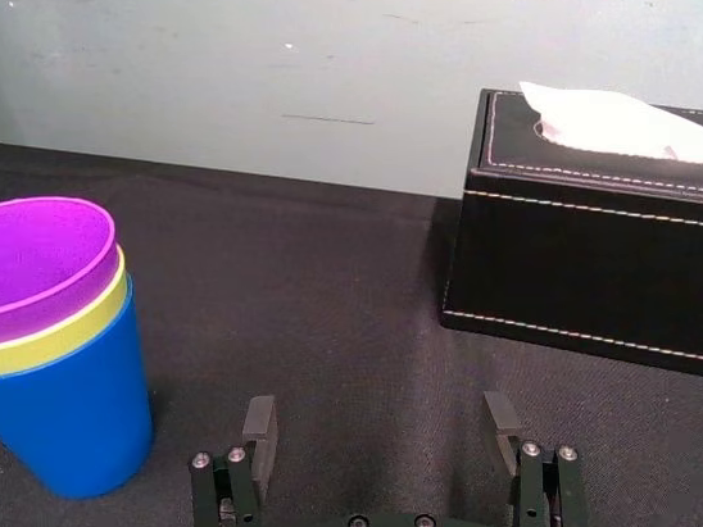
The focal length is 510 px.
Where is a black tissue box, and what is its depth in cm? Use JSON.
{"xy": [604, 268], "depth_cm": 23.4}
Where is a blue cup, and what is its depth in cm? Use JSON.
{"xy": [53, 410], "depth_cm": 15.6}
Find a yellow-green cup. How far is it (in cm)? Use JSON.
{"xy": [27, 345], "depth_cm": 13.9}
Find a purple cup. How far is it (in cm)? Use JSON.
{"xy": [18, 258], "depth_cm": 18.2}
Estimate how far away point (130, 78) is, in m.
0.70
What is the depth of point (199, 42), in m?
0.65
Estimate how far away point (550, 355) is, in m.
0.26
